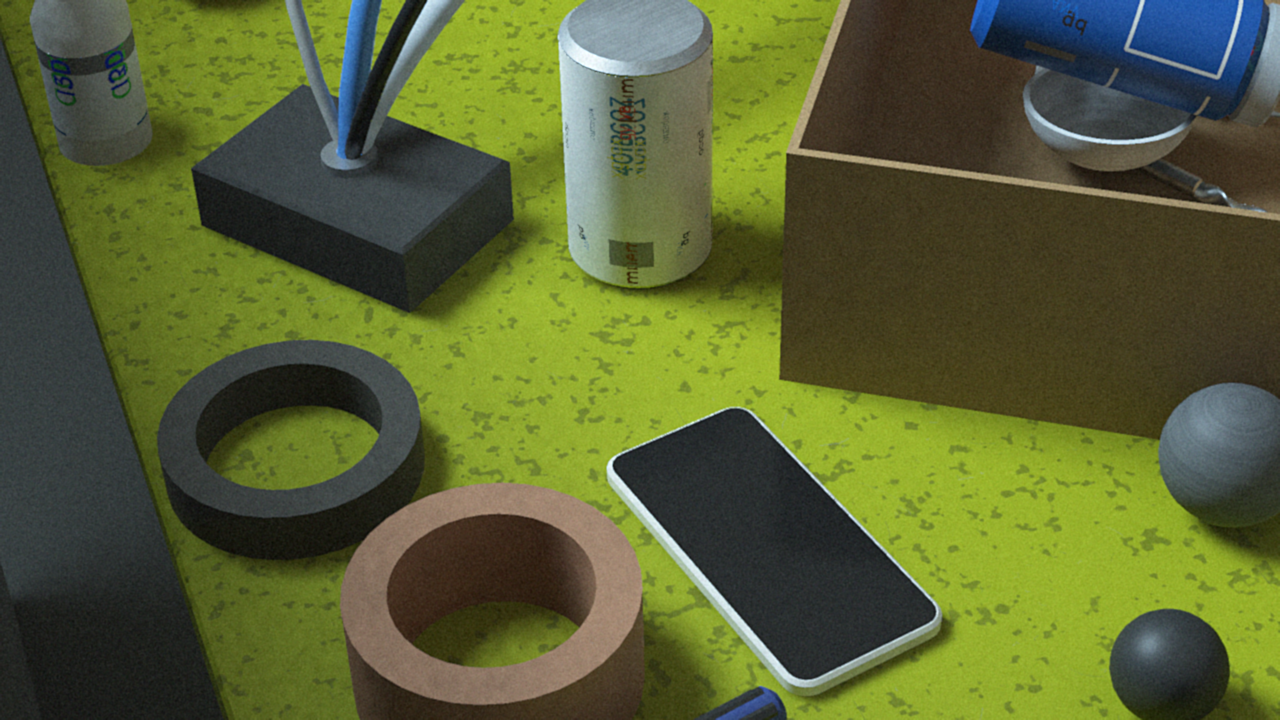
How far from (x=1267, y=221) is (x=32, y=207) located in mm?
1471

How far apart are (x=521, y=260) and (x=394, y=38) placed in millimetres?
123

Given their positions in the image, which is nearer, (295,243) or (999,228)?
(999,228)

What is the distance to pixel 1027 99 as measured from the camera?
105.0 cm

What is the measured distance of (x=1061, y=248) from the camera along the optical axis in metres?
0.883

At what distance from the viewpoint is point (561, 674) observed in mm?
779

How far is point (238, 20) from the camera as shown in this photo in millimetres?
1190

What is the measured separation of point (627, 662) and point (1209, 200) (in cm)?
40.7

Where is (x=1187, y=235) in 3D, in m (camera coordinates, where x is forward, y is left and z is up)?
(0.864, -0.211, 0.048)

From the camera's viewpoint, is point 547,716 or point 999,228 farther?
point 999,228

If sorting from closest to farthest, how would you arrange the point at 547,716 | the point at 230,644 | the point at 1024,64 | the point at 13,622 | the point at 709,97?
the point at 547,716 → the point at 230,644 → the point at 709,97 → the point at 1024,64 → the point at 13,622

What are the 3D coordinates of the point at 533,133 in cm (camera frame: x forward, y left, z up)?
(110.7, 5.3, 11.2)

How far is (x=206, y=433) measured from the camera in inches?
36.59

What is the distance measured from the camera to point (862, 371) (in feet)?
3.119

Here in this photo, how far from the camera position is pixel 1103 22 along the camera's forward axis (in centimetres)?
99.4

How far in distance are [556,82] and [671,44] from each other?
0.205m

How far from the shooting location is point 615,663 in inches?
31.15
